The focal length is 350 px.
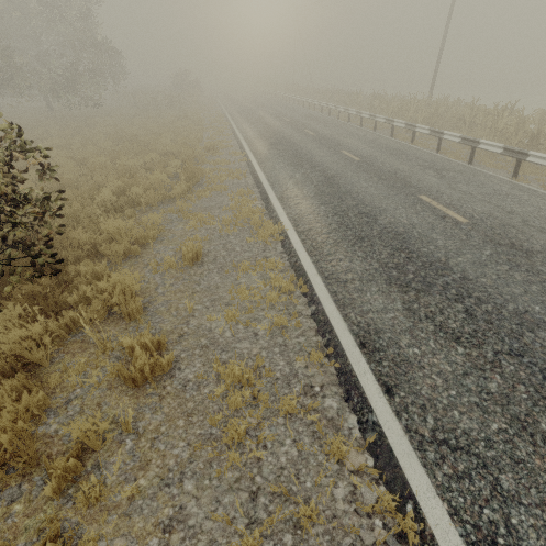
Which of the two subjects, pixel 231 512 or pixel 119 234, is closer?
pixel 231 512

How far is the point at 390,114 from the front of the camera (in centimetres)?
2069

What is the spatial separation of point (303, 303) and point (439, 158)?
10.6 meters

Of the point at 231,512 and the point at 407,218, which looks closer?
the point at 231,512

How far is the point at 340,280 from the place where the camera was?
5582 mm

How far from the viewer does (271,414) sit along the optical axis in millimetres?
3722

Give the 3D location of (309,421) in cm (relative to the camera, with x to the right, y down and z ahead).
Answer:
(36, 146, 365)

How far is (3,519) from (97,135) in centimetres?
1879

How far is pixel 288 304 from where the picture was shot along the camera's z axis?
5308 millimetres

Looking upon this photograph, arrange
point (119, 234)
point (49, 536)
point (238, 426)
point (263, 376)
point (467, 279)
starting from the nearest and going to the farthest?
point (49, 536)
point (238, 426)
point (263, 376)
point (467, 279)
point (119, 234)

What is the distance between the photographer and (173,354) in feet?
13.7

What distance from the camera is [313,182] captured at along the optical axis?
10.1 metres

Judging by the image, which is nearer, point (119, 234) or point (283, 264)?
point (283, 264)

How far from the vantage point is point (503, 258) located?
5.97m

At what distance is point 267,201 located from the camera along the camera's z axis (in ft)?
29.8

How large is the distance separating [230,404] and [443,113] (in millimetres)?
20621

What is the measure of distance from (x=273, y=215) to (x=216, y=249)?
1.95 m

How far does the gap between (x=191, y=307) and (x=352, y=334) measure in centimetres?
228

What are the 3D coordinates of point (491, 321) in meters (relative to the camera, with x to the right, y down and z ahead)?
(2.78, 0.59, 4.60)

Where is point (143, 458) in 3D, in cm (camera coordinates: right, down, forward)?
(-118, 167, 332)

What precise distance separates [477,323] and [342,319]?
1.68 metres

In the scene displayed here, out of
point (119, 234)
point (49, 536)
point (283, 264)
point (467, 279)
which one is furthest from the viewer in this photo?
point (119, 234)

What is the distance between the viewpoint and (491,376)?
3.86 metres
